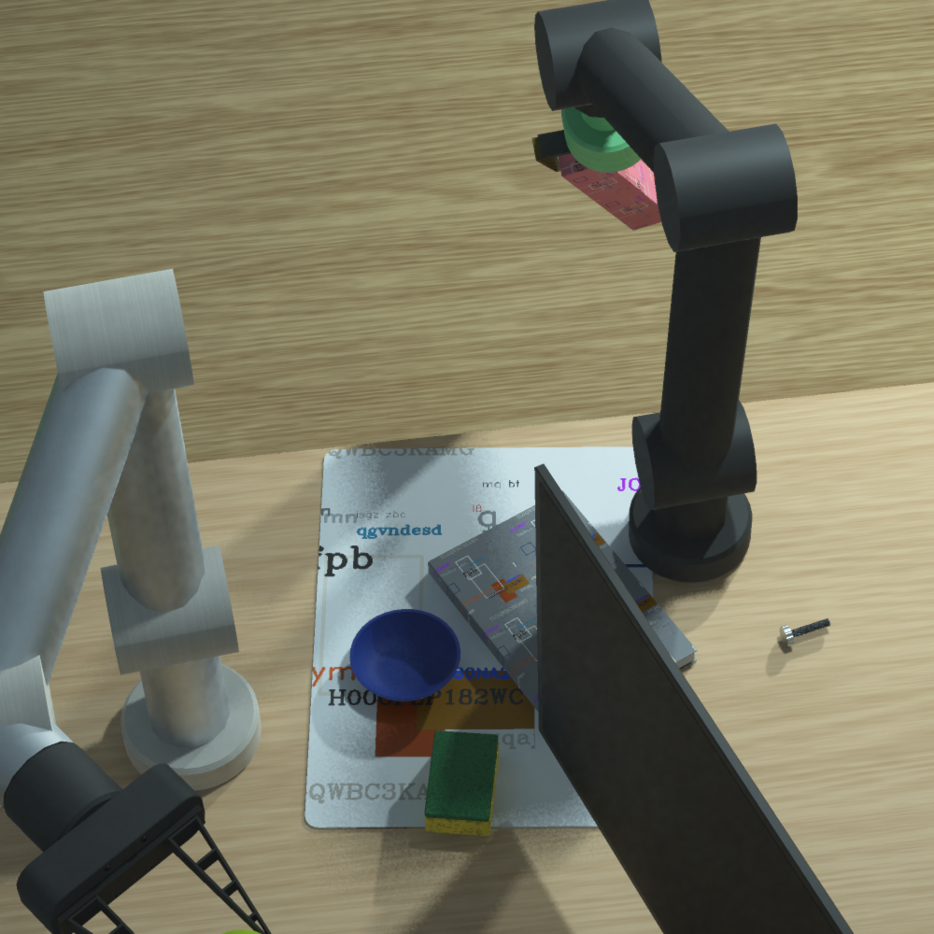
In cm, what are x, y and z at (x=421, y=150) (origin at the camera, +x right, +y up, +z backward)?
(-6.4, 44.9, -415.9)

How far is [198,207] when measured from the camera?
4103 mm

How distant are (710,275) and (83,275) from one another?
71.74 inches

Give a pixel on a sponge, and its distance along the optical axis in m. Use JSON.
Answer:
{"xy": [461, 783], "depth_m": 2.557}

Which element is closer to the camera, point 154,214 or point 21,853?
point 21,853

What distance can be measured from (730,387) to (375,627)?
410 mm

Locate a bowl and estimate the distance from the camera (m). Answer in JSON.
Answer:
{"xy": [404, 655], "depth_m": 2.675}

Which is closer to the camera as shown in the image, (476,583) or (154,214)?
(476,583)

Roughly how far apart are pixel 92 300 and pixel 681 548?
27.18 inches

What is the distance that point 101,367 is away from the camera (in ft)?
7.374

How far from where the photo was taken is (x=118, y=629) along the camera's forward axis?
243.1 centimetres

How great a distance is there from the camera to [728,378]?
8.200 ft

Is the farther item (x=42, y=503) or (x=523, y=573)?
(x=523, y=573)

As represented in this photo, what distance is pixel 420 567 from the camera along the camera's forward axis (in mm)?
2740

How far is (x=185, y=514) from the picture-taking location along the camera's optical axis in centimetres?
238.6

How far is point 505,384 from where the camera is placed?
389.0 centimetres

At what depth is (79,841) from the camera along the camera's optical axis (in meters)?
2.126

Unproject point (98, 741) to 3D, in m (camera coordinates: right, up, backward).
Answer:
(-0.331, -0.246, -2.634)

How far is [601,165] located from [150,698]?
64.8cm
